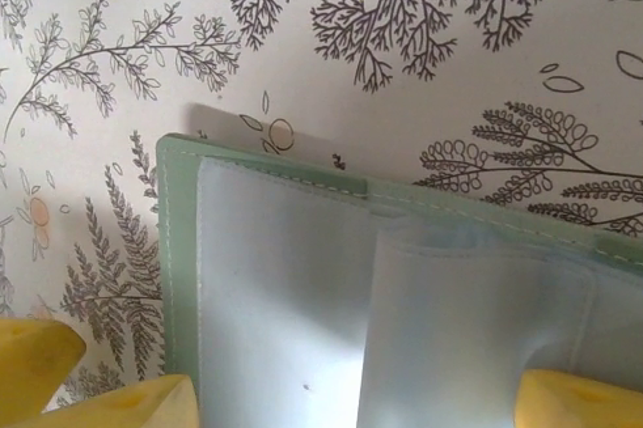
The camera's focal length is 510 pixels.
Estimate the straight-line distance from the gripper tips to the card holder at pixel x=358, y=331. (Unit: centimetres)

Approximately 1.6 cm.

